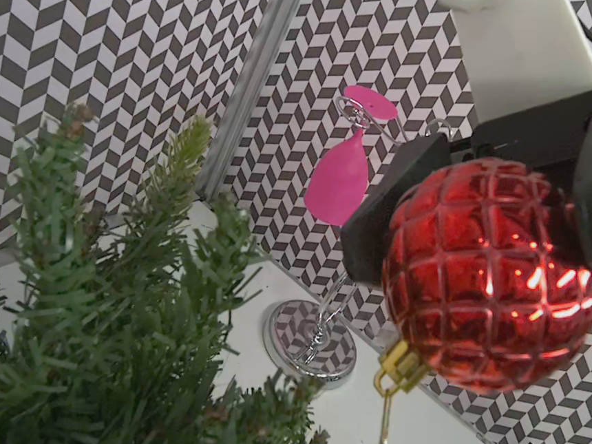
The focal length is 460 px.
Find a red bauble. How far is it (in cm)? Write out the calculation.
Position in the image: (493, 291)
Edge pixels: (389, 311), (578, 244)
Apparent size = √((578 - 389)² + (311 - 244)²) = 201 px
Actual size ≈ 4.9 cm
Distance from the camera = focal length × actual size / apparent size = 460 × 4.9 / 201 = 11.2 cm
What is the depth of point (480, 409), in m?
0.772
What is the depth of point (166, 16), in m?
0.575
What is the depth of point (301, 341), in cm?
65.8
